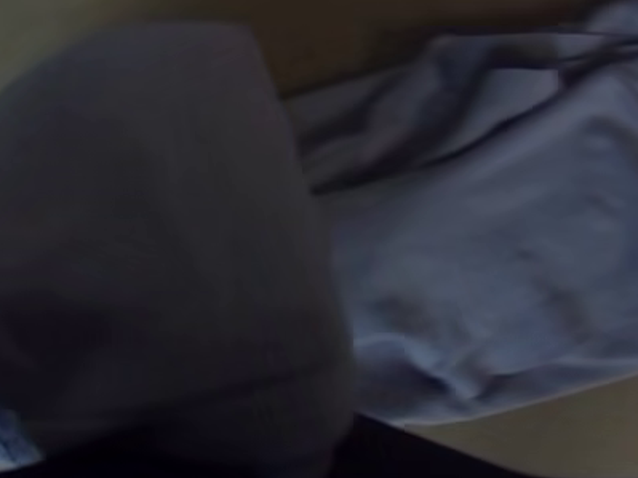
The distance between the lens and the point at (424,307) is 10 inches.
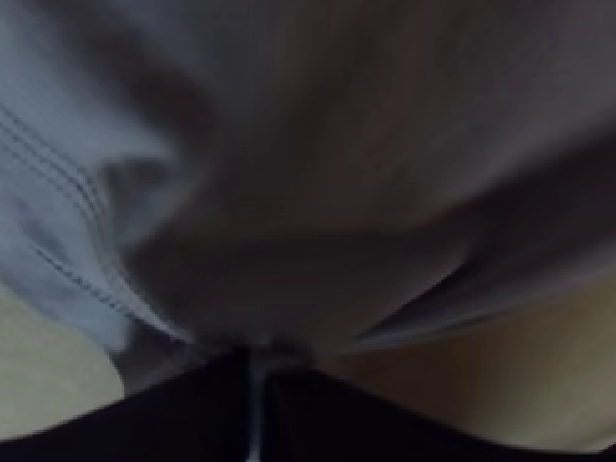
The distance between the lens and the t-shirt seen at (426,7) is 3 inches.
